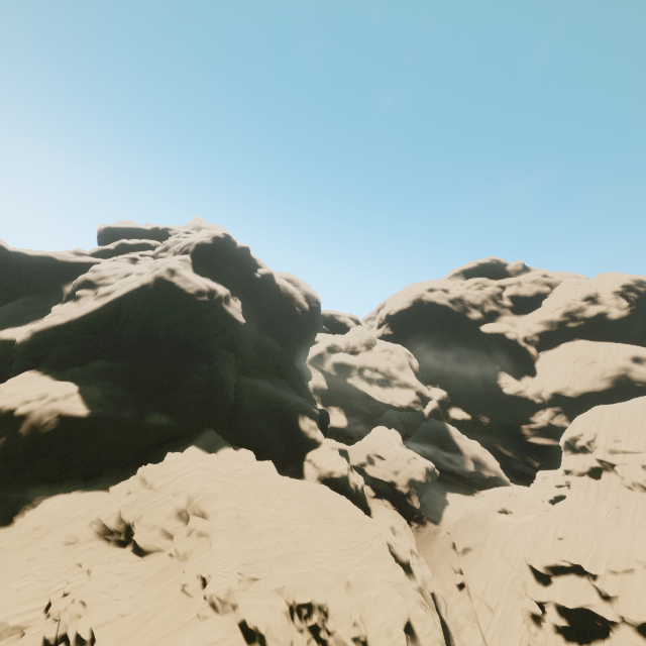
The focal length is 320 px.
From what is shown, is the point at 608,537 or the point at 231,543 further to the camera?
the point at 608,537

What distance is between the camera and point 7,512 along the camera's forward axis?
23797 mm

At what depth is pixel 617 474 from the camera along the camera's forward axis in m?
45.4

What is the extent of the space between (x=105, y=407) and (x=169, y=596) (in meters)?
21.1

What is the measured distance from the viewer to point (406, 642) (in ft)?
72.2

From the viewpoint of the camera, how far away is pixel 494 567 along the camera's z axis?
4000 centimetres

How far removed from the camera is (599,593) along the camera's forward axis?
31281mm

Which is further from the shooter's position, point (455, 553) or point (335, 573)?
point (455, 553)

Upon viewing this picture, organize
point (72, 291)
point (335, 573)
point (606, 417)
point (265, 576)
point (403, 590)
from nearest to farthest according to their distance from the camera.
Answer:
point (265, 576)
point (335, 573)
point (403, 590)
point (72, 291)
point (606, 417)

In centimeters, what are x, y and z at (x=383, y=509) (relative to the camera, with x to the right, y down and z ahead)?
(841, 2609, 4525)

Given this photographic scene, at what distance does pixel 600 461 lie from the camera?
159 ft

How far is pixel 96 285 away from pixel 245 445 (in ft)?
97.6

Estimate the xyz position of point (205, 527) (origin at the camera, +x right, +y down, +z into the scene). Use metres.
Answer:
(-8.08, 14.04, 22.19)

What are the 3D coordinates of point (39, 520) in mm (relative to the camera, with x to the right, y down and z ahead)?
(-20202, 14080, 23047)

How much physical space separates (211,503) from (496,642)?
34277 millimetres

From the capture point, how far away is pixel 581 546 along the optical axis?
35375 mm

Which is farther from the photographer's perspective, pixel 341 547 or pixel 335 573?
pixel 341 547

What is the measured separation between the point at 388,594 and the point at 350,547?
4.34 meters

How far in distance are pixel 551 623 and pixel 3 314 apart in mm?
72054

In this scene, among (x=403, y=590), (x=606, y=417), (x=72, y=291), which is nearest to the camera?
(x=403, y=590)

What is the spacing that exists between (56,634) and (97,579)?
2.46 m

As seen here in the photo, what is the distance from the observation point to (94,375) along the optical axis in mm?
35375

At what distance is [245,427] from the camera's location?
143 feet
